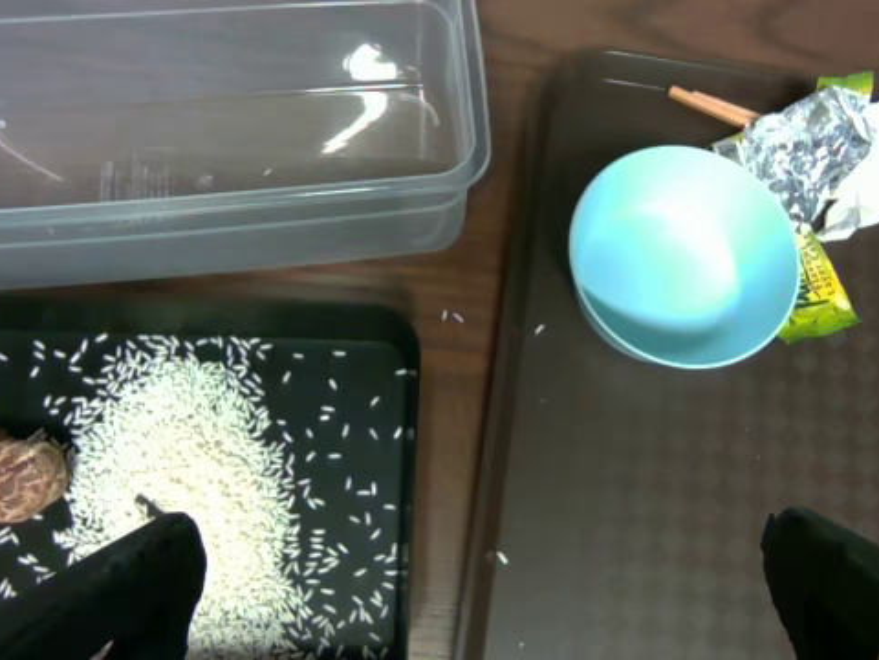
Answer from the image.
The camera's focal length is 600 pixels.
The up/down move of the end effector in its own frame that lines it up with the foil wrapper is 2.1 cm up.
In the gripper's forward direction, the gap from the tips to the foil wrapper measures 26.7 cm.
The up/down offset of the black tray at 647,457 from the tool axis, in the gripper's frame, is 13.0 cm down.
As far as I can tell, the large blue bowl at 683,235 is 34.7 cm from the camera.
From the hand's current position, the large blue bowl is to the right.
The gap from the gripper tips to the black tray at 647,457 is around 24.5 cm.
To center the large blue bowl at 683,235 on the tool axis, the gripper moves 11.5 cm to the right and 3.0 cm down.
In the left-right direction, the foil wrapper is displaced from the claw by 17.5 cm to the right.
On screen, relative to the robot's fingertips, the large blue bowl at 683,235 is higher.
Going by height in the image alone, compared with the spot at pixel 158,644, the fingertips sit higher.
